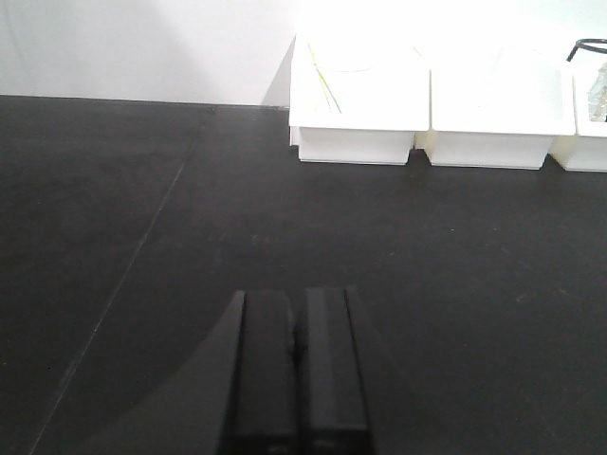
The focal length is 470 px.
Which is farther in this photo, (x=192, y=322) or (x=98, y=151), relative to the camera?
(x=98, y=151)

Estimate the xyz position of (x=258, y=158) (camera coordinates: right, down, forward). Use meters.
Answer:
(-0.042, -0.056, 0.558)

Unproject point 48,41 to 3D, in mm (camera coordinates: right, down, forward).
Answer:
(-363, -245, 703)

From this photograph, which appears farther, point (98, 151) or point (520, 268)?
point (98, 151)

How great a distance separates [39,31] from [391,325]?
667 mm

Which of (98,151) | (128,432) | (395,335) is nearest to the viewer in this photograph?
(128,432)

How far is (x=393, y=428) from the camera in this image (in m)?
0.067

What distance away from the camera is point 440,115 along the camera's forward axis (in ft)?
1.683

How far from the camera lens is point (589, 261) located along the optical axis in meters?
0.409

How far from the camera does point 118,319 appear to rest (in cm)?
32.7

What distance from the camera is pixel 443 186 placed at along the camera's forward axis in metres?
0.511

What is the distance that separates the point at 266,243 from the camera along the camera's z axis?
1.342ft

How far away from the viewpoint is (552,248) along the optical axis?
0.421 metres

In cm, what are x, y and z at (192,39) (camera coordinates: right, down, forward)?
(-14.9, -24.6, 69.5)

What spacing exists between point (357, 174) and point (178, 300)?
0.863 ft

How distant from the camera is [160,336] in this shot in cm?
31.5

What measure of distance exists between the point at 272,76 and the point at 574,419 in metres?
0.583

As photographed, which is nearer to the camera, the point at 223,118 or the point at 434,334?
the point at 434,334

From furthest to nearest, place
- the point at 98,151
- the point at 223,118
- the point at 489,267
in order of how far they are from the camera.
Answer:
the point at 223,118 > the point at 98,151 > the point at 489,267

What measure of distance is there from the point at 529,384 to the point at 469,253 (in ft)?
0.440

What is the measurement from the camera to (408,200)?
48.3 cm

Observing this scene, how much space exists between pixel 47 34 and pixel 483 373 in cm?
72.1

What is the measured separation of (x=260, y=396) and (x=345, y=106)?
535 millimetres
